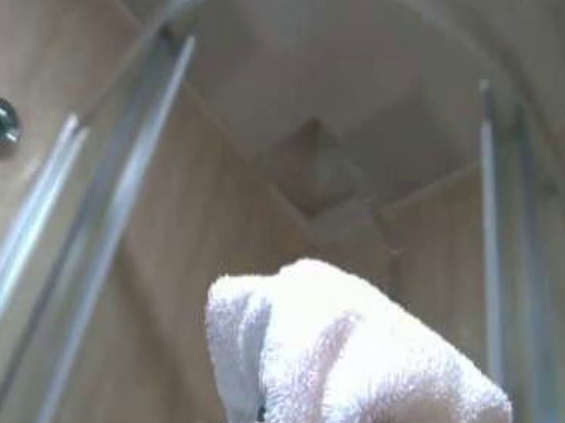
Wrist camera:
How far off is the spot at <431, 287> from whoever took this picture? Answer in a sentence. From the lens, the spot at <431, 287> is about 1214 mm away.
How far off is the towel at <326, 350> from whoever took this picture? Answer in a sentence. From the lens, the towel at <326, 350> is about 185 mm away.
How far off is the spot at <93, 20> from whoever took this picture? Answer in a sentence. From the lens, the spot at <93, 20> is about 1316 mm away.
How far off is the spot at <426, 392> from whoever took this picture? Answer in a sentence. From the lens, the spot at <426, 392> is about 182 mm away.
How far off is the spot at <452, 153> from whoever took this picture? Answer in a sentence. From the lens, the spot at <452, 153> is about 1311 mm away.
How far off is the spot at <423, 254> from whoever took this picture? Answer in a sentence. From the lens, the spot at <423, 254> is about 1281 mm away.
